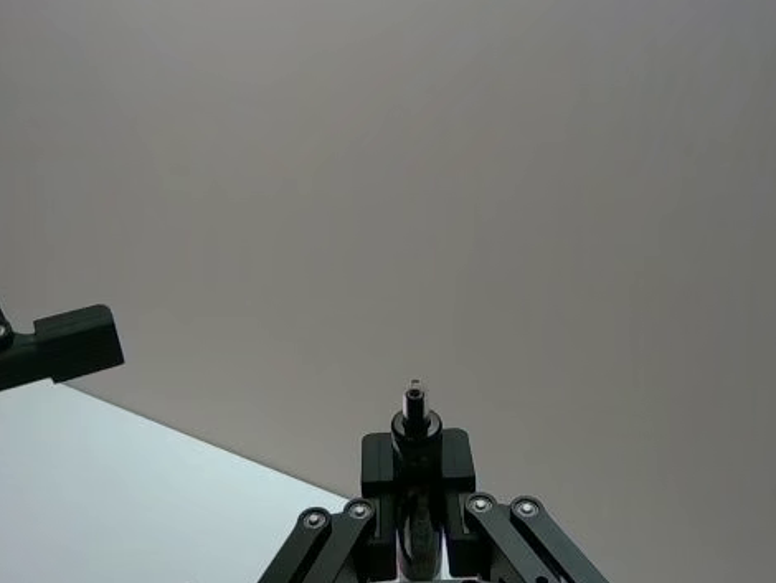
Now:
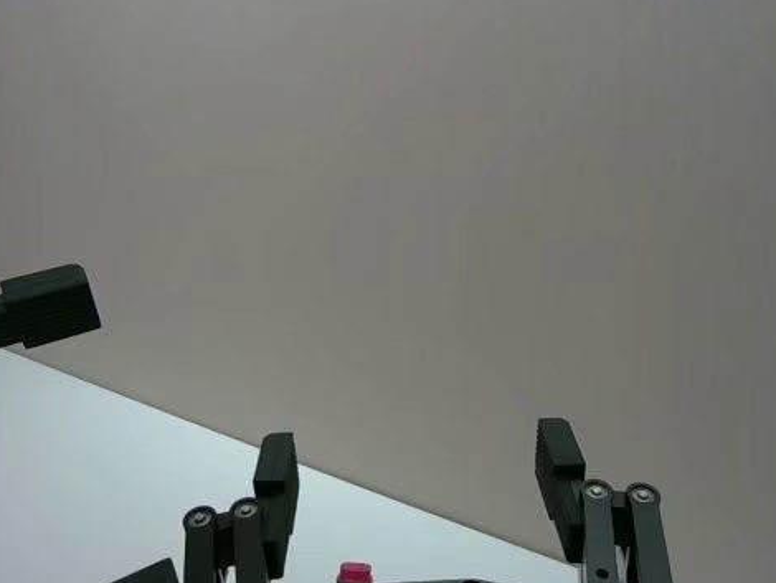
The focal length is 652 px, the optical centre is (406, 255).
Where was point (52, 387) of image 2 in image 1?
[57, 401]
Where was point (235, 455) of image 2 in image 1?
[238, 469]
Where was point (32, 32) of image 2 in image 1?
[42, 55]
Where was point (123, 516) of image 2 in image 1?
[128, 529]
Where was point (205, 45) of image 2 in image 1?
[212, 70]
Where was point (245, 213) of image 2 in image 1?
[249, 233]
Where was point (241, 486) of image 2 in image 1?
[244, 500]
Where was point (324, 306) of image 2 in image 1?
[326, 324]
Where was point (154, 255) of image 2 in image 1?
[159, 272]
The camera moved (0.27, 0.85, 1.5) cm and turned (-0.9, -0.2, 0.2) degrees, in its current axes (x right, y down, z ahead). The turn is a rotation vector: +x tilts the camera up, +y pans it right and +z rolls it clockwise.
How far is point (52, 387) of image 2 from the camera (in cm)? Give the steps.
Same point in image 1: (57, 401)
Lens distortion: small
With the camera's turn undone = (57, 401) rotated by (0.9, 0.2, -0.2) degrees = (62, 391)
Disparity in x = 62 - 52 = 10 px
Pixels from centre = 62 - 406 = -344 px
Depth = (focal length · move right - pixels from centre · move ahead) / disparity = (652 · 0.27 - (-344) · 1.5) / 10 = (176.04 - (-516)) / 10 = 692.04 / 10 = 69.2 cm
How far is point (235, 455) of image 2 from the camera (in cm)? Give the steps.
Same point in image 1: (238, 469)
Lens distortion: small
With the camera's turn undone = (238, 469) rotated by (0.9, 0.2, -0.2) degrees = (242, 458)
Disparity in x = 242 - 235 = 7 px, too small to triangulate
Depth by eye ≈ 60.5 cm
